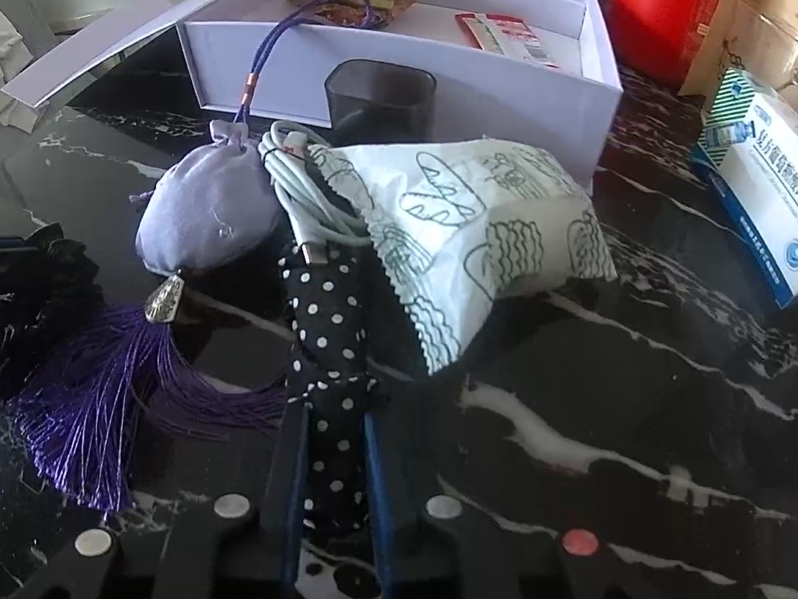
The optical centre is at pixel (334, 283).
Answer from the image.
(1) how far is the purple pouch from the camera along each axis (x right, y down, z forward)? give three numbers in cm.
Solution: (-4.2, -3.1, 15.2)
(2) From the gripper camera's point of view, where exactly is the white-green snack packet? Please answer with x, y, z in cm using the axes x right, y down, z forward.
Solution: (3.7, -2.0, 11.7)
